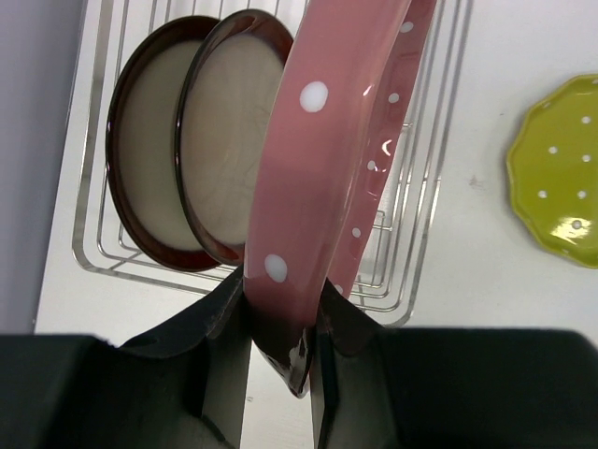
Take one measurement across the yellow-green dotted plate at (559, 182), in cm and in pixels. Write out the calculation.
True span: about 16.2 cm
Edges: (552, 92), (552, 253)
Span in the image = 253 - 92 = 161 px
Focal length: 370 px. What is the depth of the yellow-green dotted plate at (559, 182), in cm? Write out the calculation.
Depth = focal length * true span / span in the image = 370 * 16.2 / 161 = 37.2 cm
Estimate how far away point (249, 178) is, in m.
0.327
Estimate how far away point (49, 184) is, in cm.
46.9
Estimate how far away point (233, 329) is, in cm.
9.5
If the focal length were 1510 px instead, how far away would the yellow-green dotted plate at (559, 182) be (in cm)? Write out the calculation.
Depth = focal length * true span / span in the image = 1510 * 16.2 / 161 = 151.9 cm
